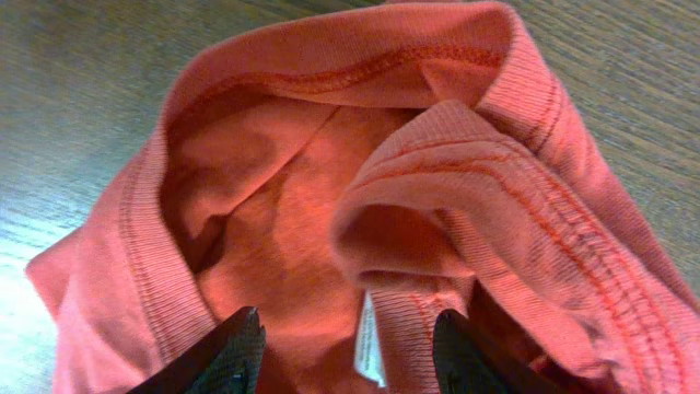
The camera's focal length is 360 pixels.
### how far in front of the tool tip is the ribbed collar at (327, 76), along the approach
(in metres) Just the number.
0.073

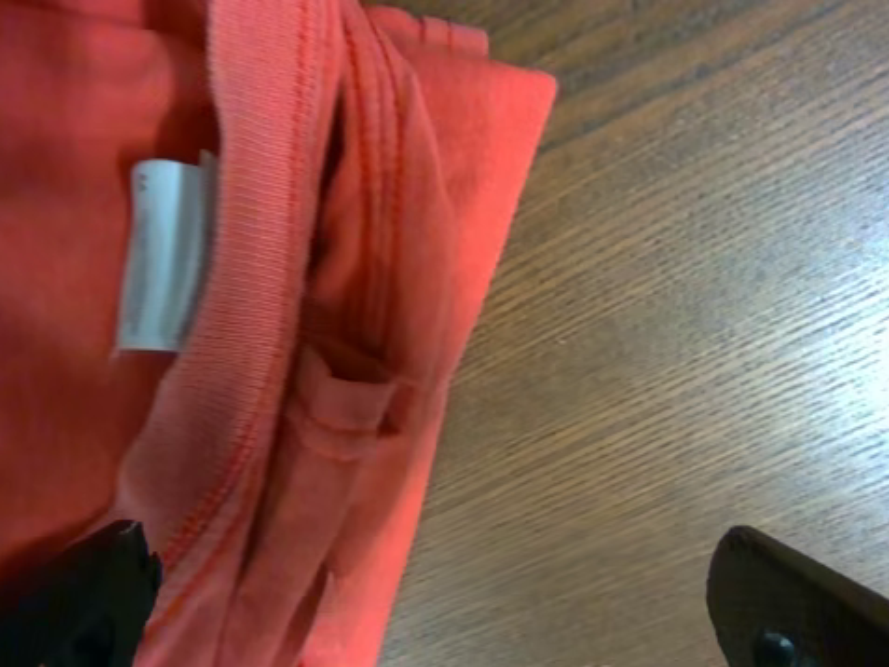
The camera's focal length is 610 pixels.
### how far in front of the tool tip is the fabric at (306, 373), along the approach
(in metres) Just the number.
0.024

